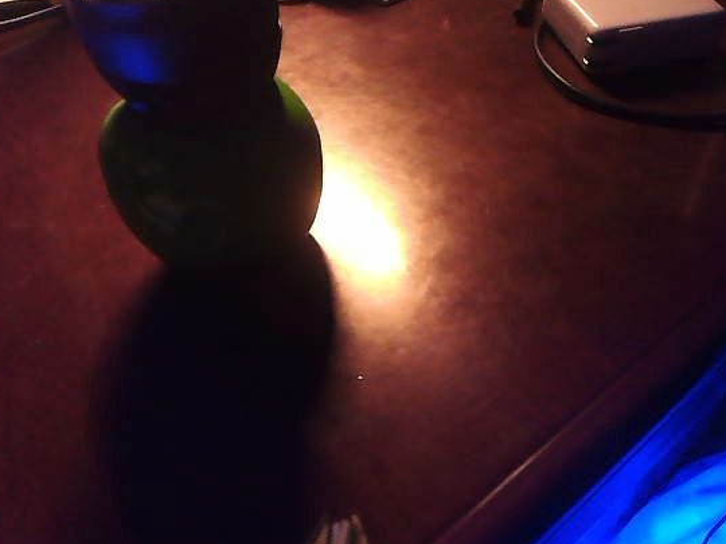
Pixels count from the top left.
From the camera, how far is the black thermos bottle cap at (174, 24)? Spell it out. Eighteen centimetres
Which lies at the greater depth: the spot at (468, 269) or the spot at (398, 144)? The spot at (398, 144)
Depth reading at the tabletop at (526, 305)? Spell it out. Twenty-three centimetres
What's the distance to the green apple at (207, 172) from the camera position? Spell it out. Twenty centimetres
